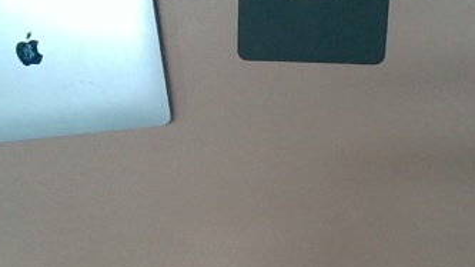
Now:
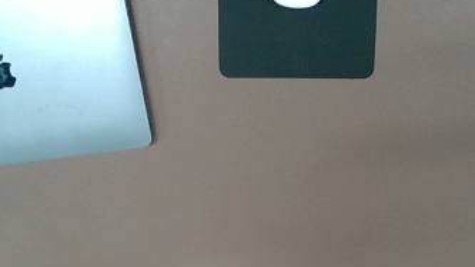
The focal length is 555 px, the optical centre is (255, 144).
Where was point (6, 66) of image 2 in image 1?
[34, 43]
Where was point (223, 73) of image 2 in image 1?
[240, 56]
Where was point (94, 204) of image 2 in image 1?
[113, 180]
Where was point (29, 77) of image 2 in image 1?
[55, 55]
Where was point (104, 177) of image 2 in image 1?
[123, 154]
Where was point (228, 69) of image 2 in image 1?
[246, 52]
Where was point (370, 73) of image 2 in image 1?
[381, 59]
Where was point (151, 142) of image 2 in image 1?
[170, 120]
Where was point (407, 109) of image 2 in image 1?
[415, 94]
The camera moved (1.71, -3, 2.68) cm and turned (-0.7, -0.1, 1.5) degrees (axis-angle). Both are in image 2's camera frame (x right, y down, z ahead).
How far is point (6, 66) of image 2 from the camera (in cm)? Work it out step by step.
In image 1: (34, 43)
Lens distortion: small
Corrected for the turn = (34, 43) rotated by (0.7, 0.1, -1.5) degrees = (32, 42)
Parallax in x = 32 - 6 = 26 px
Pixels from centre = 32 - 255 = -223 px
Depth = (focal length * move right - pixels from centre * move ahead) / parallax = (555 * 1.71 - (-223) * 2.68) / 26 = (949.05 - (-597.64)) / 26 = 1546.69 / 26 = 59.5 cm
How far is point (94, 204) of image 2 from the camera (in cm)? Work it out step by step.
In image 1: (113, 180)
Lens distortion: small
Corrected for the turn = (113, 180) rotated by (0.7, 0.1, -1.5) degrees = (115, 177)
Parallax in y = 177 - 204 = -27 px
Pixels from centre = 177 - 144 = 33 px
Depth = (focal length * move down - pixels from centre * move ahead) / parallax = (555 * (-3) - 33 * 2.68) / (-27) = (-1665 - 88.44) / (-27) = -1753.44 / (-27) = 64.9 cm
